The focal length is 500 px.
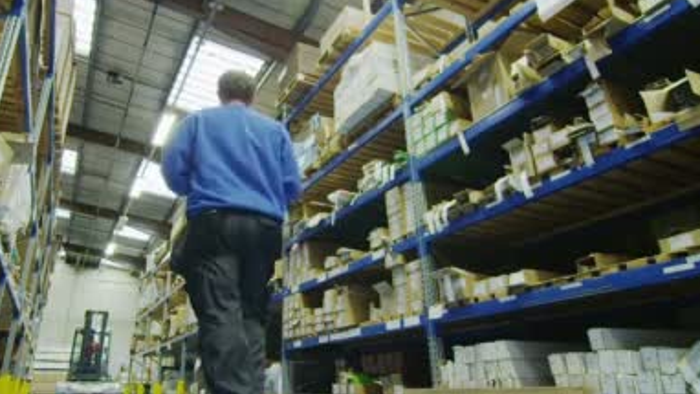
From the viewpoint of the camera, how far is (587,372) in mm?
3086

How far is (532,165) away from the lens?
11.8 ft

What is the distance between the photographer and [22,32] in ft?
10.4

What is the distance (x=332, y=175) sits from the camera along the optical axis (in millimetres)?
6376

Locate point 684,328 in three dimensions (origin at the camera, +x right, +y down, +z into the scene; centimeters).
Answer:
(225, 89, 376)

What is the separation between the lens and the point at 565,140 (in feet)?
11.0

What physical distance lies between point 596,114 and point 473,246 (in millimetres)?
1792

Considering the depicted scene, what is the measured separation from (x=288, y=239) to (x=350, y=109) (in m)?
2.31

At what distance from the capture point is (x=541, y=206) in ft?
12.7

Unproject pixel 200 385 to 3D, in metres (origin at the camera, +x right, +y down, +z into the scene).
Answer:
(-2.80, 3.49, 9.08)

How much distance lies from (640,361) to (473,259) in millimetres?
2071

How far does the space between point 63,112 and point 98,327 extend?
15.1m

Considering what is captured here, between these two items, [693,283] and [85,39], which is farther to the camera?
[85,39]

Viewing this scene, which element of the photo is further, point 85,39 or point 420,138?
point 85,39

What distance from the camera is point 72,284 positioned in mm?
21562

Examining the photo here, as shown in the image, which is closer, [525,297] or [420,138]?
[525,297]

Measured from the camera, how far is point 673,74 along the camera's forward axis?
12.4ft

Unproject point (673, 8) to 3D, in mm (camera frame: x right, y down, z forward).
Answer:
(1697, -1011, 2862)

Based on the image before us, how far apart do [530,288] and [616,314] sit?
1.35 meters

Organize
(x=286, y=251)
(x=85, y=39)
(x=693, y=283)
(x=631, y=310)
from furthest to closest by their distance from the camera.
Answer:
(x=85, y=39) > (x=286, y=251) > (x=631, y=310) > (x=693, y=283)

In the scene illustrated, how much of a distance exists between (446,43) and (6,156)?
5.07 m

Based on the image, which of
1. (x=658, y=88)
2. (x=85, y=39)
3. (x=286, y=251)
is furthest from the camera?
(x=85, y=39)

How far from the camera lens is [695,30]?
3350 millimetres
